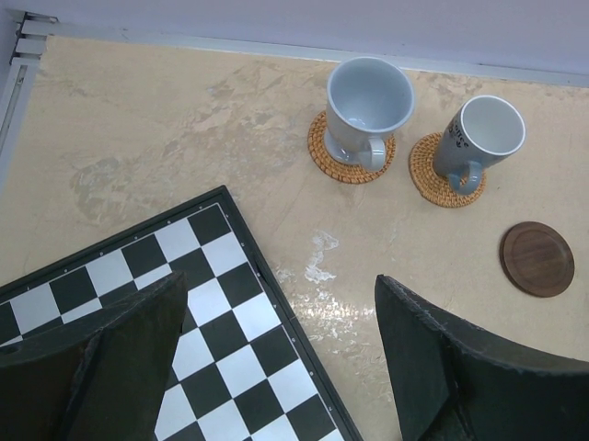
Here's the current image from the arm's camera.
Q: Looking at the picture, what's the actual width of the dark brown round wooden coaster near (535,253)? In mm, please. Tell me briefly.
A: The dark brown round wooden coaster near (535,253) measures 90 mm across.
Q: Work out how far the woven coaster near (346,174) is from the camera's viewpoint. In mm, please. Tell me briefly.
A: Measured from the camera, the woven coaster near (346,174) is 423 mm away.
